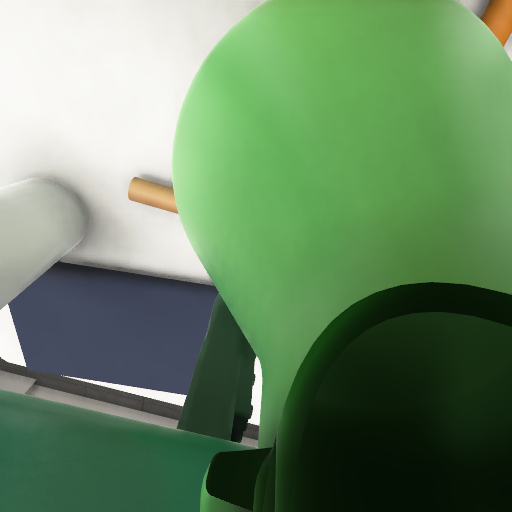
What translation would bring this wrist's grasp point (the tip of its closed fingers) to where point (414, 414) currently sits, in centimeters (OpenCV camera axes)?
(1.1, 1.5, -10.8)

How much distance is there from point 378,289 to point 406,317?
5.9cm

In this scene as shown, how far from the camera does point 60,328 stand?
0.27 m

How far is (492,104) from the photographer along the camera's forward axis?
34mm

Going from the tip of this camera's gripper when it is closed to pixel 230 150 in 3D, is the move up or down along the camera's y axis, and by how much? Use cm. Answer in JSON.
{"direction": "up", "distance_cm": 1.7}

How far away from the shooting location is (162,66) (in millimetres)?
187

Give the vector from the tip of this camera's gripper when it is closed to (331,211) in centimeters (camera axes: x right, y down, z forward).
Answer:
(-0.1, -0.7, -11.9)

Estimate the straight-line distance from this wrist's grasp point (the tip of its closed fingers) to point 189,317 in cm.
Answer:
12.7

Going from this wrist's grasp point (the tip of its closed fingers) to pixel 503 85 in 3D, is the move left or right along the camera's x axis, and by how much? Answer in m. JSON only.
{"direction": "right", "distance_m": 0.023}

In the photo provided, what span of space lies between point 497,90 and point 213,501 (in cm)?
4.8

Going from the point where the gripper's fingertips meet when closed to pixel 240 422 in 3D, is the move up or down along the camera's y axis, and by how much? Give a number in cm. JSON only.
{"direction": "down", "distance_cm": 3.0}

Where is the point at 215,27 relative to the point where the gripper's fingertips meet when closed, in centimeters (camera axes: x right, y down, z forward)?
(-2.9, -12.7, 3.0)

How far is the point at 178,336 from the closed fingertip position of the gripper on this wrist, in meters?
0.15

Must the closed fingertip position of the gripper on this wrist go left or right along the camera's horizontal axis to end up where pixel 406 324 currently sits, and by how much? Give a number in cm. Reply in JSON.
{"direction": "right", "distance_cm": 2.4}

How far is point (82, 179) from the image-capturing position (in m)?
0.22

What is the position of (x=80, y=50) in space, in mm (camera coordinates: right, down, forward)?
(-101, -118, 186)

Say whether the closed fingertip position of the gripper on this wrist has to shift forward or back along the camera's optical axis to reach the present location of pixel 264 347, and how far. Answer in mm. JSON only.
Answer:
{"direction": "back", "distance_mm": 119}

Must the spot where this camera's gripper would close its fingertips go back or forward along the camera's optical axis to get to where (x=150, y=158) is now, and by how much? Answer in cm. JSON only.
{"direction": "forward", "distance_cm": 6.6}

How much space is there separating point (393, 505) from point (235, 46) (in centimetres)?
6.3

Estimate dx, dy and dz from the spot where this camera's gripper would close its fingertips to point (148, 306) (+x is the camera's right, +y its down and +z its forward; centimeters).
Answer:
(-9.0, 3.6, 10.2)
